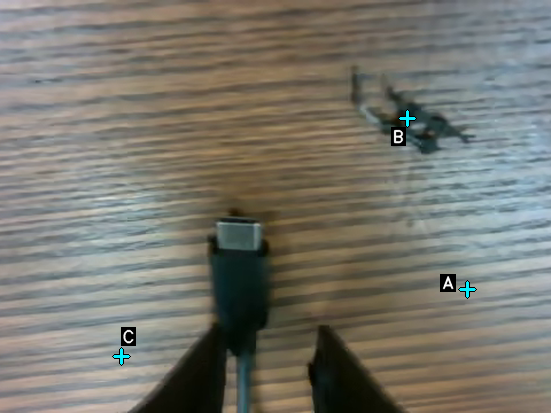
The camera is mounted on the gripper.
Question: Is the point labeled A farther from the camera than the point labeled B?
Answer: Yes.

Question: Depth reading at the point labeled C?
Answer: Around 98 millimetres.

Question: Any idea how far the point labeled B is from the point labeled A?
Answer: Around 51 millimetres.

